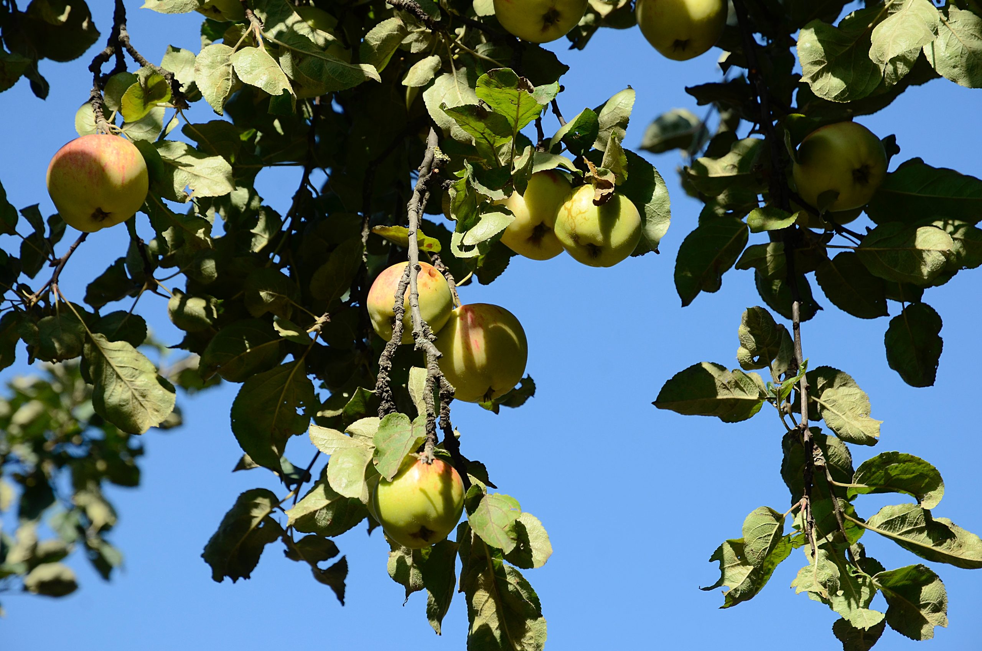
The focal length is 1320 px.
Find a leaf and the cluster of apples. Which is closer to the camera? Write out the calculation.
Leaf: pixel (713, 392), depth ≈ 99.6 cm
Cluster of apples: pixel (570, 222), depth ≈ 88.5 cm
Comparison: 88.5 < 99.6
Answer: cluster of apples
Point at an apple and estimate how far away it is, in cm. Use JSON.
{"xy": [97, 181], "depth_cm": 93.3}
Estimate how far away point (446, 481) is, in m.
0.823
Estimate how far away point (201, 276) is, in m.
1.095
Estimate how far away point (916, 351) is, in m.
1.043
